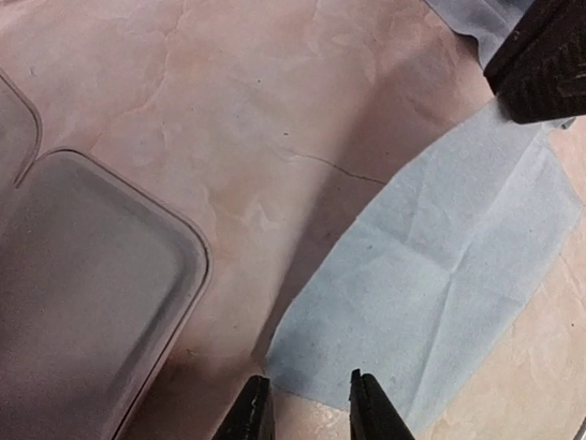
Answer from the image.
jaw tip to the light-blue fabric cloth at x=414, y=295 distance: 0.06 metres.
